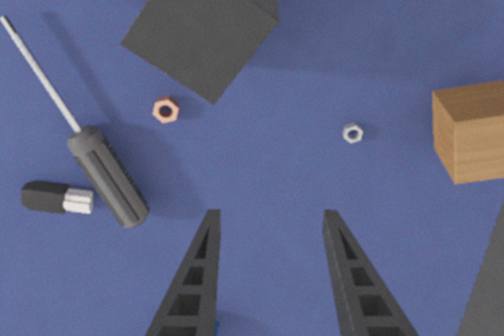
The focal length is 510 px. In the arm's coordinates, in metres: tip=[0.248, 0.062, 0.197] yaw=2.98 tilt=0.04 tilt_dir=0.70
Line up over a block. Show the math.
Block: at (204, 19)
Where the gripper would land: (267, 38)
Offset right in the image ≈ -0.027 m
Offset up in the image ≈ 0.025 m
Image right, in the arm's axes = (cos(yaw), sin(yaw)) = (cos(2.98), sin(2.98)) = (-0.987, 0.161)
Image up, in the arm's axes = (-sin(yaw), cos(yaw)) = (-0.161, -0.987)
Move = offset right × image right + offset up × image up = -0.027 × (-0.987, 0.161) + 0.025 × (-0.161, -0.987) = (0.023, -0.029) m
New position = tip + move = (0.248, 0.062) + (0.023, -0.029) = (0.271, 0.033) m
Length of the move = √(0.023² + (-0.029)²) = 0.037 m
Already lined up (within 0.02 m)? 0.037 ≥ 0.02, so no
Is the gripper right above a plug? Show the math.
Plug: at (55, 197)
Where the gripper would land: (267, 38)
Offset right in the image ≈ -0.124 m
Offset up in the image ≈ -0.098 m
Image right, in the arm's axes = (cos(yaw), sin(yaw)) = (cos(2.98), sin(2.98)) = (-0.987, 0.161)
Image up, in the arm's axes = (-sin(yaw), cos(yaw)) = (-0.161, -0.987)
Move = offset right × image right + offset up × image up = -0.124 × (-0.987, 0.161) + (-0.098) × (-0.161, -0.987) = (0.138, 0.077) m
New position = tip + move = (0.248, 0.062) + (0.138, 0.077) = (0.386, 0.139) m
Length of the move = √(0.138² + 0.077²) = 0.158 m
Lined up (within 0.02 m)? 0.158 ≥ 0.02, so no
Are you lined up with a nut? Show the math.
Nut: at (166, 115)
Where the gripper would land: (267, 38)
Offset right in the image ≈ -0.055 m
Offset up in the image ≈ -0.046 m
Image right, in the arm's axes = (cos(yaw), sin(yaw)) = (cos(2.98), sin(2.98)) = (-0.987, 0.161)
Image up, in the arm's axes = (-sin(yaw), cos(yaw)) = (-0.161, -0.987)
Move = offset right × image right + offset up × image up = -0.055 × (-0.987, 0.161) + (-0.046) × (-0.161, -0.987) = (0.062, 0.037) m
New position = tip + move = (0.248, 0.062) + (0.062, 0.037) = (0.310, 0.099) m
Length of the move = √(0.062² + 0.037²) = 0.072 m
Lined up (within 0.02 m)? 0.072 ≥ 0.02, so no
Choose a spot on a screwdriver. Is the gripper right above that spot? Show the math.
Screwdriver: at (93, 154)
Where the gripper would land: (267, 38)
Offset right in the image ≈ -0.094 m
Offset up in the image ≈ -0.062 m
Image right, in the arm's axes = (cos(yaw), sin(yaw)) = (cos(2.98), sin(2.98)) = (-0.987, 0.161)
Image up, in the arm's axes = (-sin(yaw), cos(yaw)) = (-0.161, -0.987)
Move = offset right × image right + offset up × image up = -0.094 × (-0.987, 0.161) + (-0.062) × (-0.161, -0.987) = (0.103, 0.046) m
New position = tip + move = (0.248, 0.062) + (0.103, 0.046) = (0.351, 0.108) m
Length of the move = √(0.103² + 0.046²) = 0.113 m
Lined up (within 0.02 m)? 0.113 ≥ 0.02, so no
